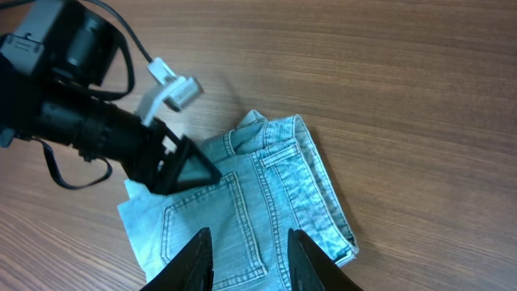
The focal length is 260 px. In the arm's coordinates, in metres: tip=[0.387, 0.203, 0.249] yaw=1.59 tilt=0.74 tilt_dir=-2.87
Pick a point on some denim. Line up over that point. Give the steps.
Denim: pixel (271, 196)
Where the gripper would land: (301, 227)
Offset right in the image ≈ -0.033 m
Offset up in the image ≈ 0.037 m
Image right, in the arm's axes = (cos(yaw), sin(yaw)) = (cos(1.59), sin(1.59)) = (-0.019, 1.000)
Image up, in the arm's axes = (-sin(yaw), cos(yaw)) = (-1.000, -0.019)
Move = offset right × image right + offset up × image up = -0.033 × (-0.019, 1.000) + 0.037 × (-1.000, -0.019) = (-0.036, -0.034) m
New position = tip + move = (0.387, 0.203) + (-0.036, -0.034) = (0.351, 0.169) m
Length of the move = √((-0.036)² + (-0.034)²) = 0.050 m
Lined up before the move (within 0.02 m)? 0.050 ≥ 0.02, so no
